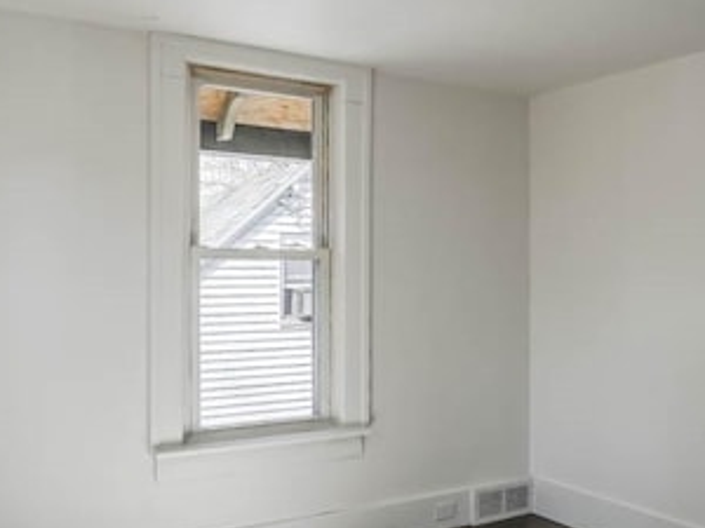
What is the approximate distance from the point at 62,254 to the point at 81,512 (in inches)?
42.3

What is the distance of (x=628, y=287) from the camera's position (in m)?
3.95

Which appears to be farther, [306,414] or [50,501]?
[306,414]

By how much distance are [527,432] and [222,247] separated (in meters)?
2.09

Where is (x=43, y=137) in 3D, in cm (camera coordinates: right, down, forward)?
(-123, -49, 328)

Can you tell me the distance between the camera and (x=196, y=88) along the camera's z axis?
3.69 meters

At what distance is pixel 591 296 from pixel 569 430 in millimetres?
753

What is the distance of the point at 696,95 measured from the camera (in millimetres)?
3634

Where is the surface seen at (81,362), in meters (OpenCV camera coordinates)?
(-1.12, 0.42, 3.30)

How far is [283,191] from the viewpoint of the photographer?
154 inches

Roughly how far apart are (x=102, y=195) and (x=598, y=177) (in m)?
2.45

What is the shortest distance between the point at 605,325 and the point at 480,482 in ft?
3.65

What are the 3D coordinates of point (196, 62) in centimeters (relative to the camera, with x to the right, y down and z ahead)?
(-68, -87, 359)

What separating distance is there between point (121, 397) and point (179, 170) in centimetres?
102

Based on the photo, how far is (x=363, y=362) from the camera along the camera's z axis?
3958 mm

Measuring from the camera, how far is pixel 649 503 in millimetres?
3764

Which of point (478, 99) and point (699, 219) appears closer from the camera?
point (699, 219)

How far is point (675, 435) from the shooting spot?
12.0 ft

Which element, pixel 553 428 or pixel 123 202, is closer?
pixel 123 202

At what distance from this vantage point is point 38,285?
3.24 metres

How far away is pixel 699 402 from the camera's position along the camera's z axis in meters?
3.56
